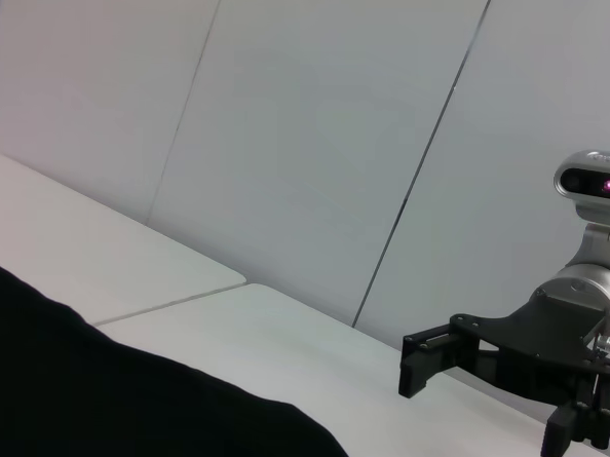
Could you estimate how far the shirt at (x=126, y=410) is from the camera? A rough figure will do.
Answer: The picture puts the shirt at (x=126, y=410) at a depth of 18 inches.
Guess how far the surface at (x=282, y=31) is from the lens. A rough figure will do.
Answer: From where the picture was taken, the surface at (x=282, y=31) is about 36 inches away.
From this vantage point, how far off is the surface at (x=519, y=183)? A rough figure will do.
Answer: The distance from the camera to the surface at (x=519, y=183) is 33 inches.
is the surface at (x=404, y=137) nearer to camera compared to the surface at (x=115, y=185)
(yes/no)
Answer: yes
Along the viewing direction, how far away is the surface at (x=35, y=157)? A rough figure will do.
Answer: The distance between the lens and the surface at (x=35, y=157) is 42 inches.
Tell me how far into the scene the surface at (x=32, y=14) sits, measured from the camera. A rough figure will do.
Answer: The surface at (x=32, y=14) has a depth from the camera of 41 inches.
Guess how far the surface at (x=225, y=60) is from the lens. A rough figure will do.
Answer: The scene depth at the surface at (x=225, y=60) is 37 inches.
